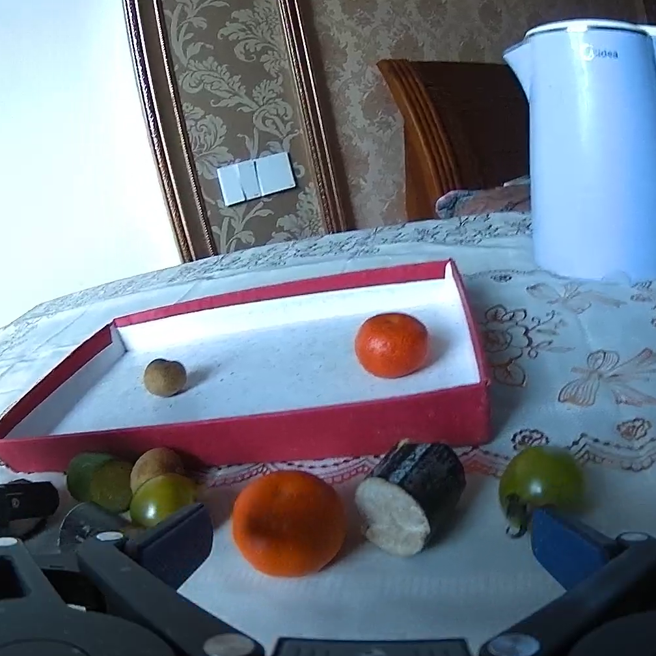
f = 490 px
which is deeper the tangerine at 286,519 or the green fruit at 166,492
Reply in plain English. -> Comparing how far the tangerine at 286,519 and the green fruit at 166,492 are from the camera, the farther is the green fruit.
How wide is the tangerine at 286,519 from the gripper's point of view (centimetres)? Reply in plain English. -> The real width of the tangerine at 286,519 is roughly 4.2 cm.
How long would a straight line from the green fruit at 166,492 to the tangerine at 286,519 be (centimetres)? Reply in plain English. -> The distance from the green fruit at 166,492 to the tangerine at 286,519 is 6.3 cm.
